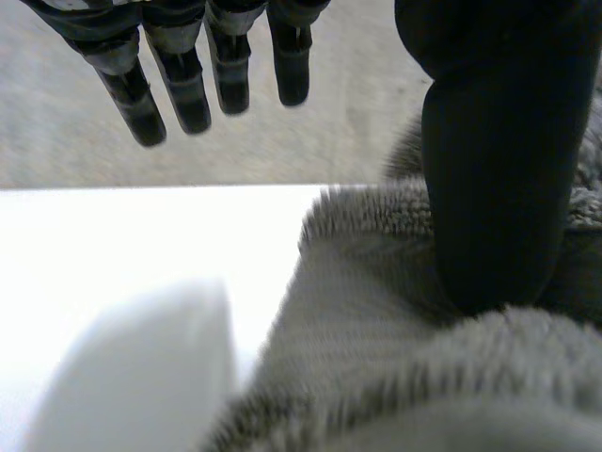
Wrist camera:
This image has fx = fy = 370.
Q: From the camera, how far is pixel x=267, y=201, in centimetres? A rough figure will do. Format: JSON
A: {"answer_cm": 52}
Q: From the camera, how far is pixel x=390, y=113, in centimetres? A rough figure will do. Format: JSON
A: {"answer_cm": 60}
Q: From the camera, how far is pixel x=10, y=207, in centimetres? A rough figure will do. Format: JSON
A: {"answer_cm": 44}
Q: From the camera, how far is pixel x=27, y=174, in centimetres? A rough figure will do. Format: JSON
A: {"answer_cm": 51}
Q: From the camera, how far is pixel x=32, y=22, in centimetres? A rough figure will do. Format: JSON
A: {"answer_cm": 45}
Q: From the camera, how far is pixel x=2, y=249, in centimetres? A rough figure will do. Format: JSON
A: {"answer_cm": 34}
